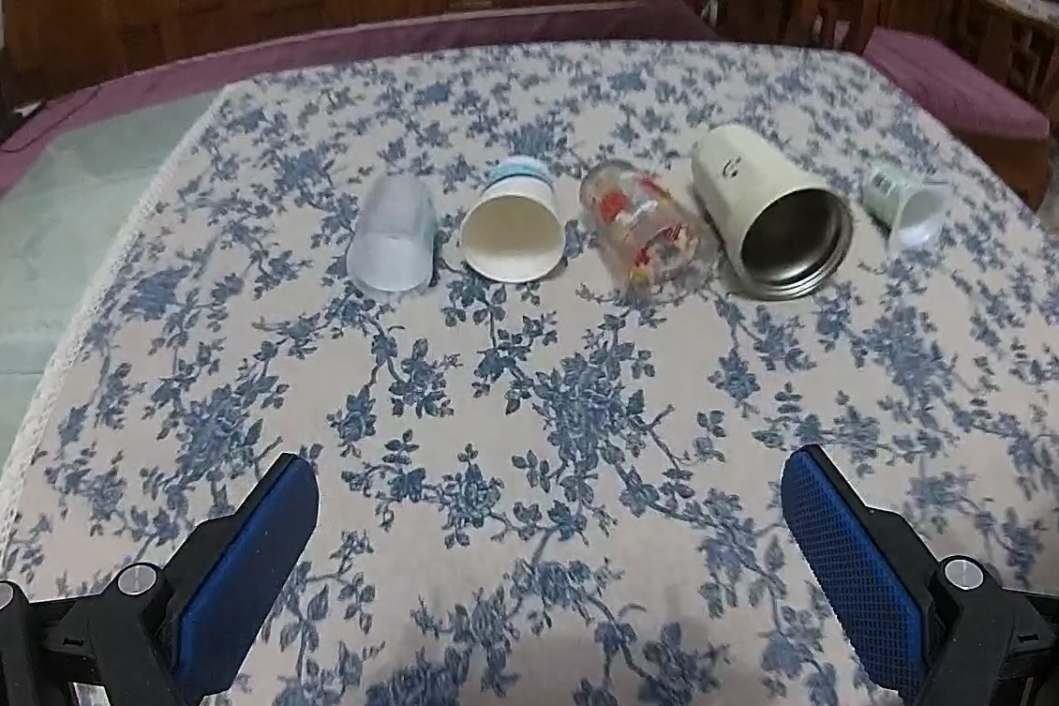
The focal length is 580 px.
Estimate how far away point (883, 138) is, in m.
0.592
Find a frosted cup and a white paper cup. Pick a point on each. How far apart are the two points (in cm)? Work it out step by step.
Frosted cup: pixel (389, 262), depth: about 38.6 cm
White paper cup: pixel (514, 228), depth: about 38.7 cm
Offset across the image: about 8.9 cm
Depth offset = 38.7 - 38.6 = 0.1 cm
Straight-line distance = sqrt(offset across the image^2 + depth offset^2) = sqrt(8.9^2 + 0.1^2) = 8.9 cm
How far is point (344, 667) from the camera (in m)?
0.218
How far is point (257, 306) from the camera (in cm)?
39.2
